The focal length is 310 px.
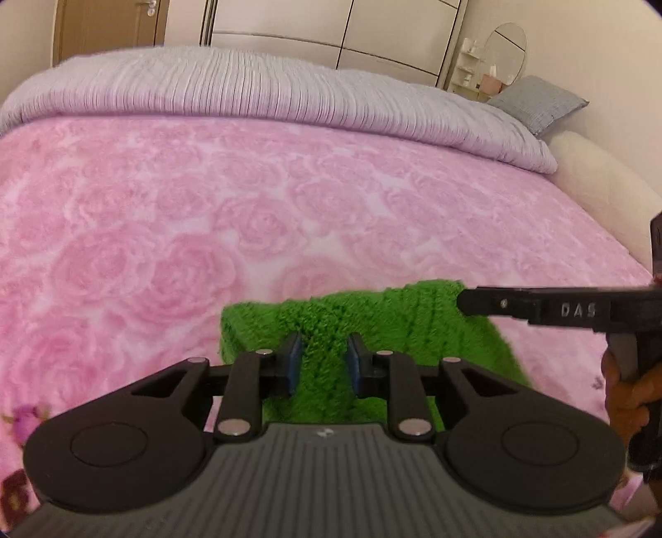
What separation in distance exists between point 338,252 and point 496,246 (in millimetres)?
292

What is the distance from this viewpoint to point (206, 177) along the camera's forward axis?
42.6 cm

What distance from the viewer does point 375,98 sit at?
75.9cm

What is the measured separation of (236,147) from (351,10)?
174.9 centimetres

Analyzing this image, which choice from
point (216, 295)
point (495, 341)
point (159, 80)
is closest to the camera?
point (495, 341)

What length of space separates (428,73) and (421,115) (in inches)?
61.13

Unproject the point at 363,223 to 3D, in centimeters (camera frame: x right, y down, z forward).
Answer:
(5.1, -5.9, 41.8)

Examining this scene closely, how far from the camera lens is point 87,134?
482 millimetres

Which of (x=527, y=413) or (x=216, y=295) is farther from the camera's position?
(x=216, y=295)

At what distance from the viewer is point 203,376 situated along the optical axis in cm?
8.3

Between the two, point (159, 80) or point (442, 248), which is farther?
point (159, 80)

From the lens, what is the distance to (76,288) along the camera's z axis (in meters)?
0.22

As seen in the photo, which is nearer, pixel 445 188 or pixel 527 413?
pixel 527 413

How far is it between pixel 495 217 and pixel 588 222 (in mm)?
602

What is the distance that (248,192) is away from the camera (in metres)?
0.41

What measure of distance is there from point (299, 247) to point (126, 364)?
21.9 cm

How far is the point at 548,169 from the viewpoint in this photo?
99.1cm

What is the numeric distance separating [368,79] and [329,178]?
58.2 centimetres

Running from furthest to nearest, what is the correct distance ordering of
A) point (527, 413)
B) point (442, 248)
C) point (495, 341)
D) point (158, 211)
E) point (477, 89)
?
point (477, 89), point (442, 248), point (158, 211), point (495, 341), point (527, 413)

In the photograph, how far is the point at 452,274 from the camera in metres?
0.37

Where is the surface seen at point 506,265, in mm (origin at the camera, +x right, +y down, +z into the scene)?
(280, -2, 423)

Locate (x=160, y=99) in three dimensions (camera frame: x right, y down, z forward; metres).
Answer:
(-0.394, -0.397, 0.586)

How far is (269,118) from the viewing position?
0.69 metres
